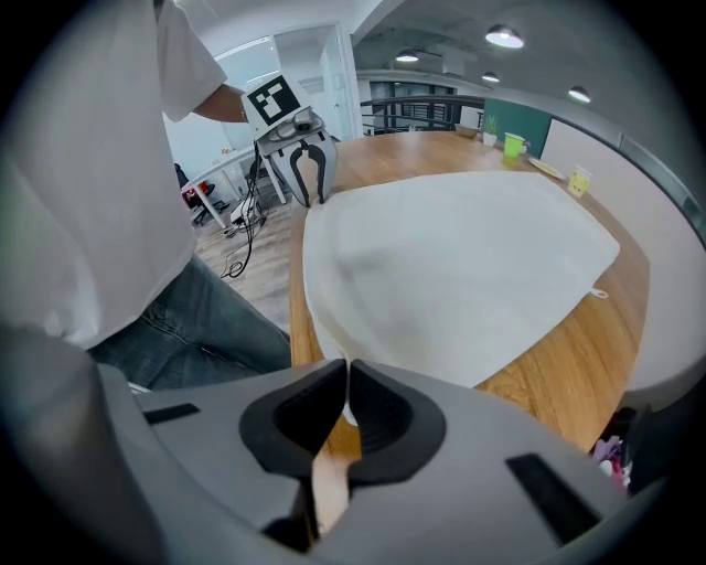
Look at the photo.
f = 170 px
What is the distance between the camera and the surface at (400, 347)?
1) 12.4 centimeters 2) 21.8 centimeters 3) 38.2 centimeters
1
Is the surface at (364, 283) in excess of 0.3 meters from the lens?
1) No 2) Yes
1
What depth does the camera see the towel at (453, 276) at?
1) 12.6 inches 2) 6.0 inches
2
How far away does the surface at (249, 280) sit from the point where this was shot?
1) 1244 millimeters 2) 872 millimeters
1
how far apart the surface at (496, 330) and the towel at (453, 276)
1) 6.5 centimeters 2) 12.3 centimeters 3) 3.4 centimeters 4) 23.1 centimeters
1
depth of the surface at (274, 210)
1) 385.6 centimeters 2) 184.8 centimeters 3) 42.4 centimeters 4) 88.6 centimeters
2
